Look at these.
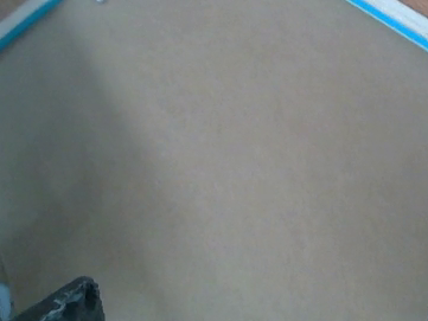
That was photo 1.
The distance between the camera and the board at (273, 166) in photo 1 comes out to 294 millimeters.
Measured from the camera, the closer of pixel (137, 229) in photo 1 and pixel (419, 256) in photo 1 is pixel (419, 256) in photo 1.
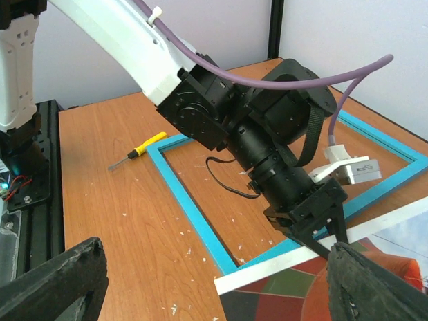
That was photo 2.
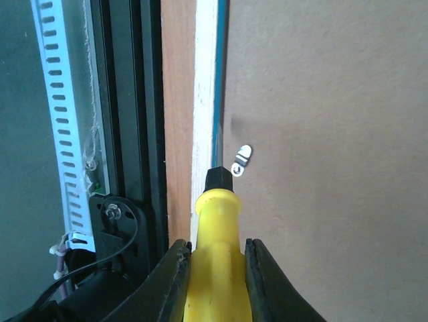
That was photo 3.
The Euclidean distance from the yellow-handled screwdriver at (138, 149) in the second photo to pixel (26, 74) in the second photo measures 237 millimeters.
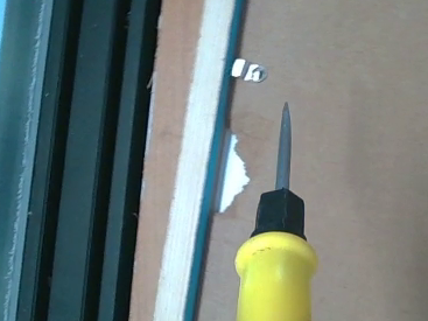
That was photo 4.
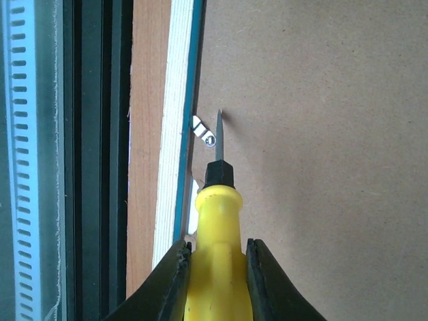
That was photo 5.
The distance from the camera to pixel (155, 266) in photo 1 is 289 millimeters.
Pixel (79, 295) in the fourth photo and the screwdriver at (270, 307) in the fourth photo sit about 167 millimeters from each other.
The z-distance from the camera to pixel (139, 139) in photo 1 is 326 millimeters.
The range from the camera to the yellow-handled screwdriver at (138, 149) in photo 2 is 562 millimeters.
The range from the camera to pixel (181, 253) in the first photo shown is 288 millimeters.
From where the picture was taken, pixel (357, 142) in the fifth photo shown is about 144 millimeters away.
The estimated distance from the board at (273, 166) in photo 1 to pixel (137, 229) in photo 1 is 95 millimeters.
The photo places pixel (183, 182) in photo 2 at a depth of 506 millimeters.
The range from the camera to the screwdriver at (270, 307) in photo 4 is 91 millimeters.
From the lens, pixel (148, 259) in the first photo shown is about 292 millimeters away.
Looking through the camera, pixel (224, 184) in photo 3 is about 114 millimeters away.
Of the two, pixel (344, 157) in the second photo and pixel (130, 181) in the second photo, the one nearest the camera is pixel (344, 157) in the second photo.
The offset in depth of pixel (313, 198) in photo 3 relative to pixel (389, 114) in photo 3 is 29 millimeters.
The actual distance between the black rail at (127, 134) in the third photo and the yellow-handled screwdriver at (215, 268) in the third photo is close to 165 millimeters.
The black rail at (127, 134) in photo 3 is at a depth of 219 millimeters.
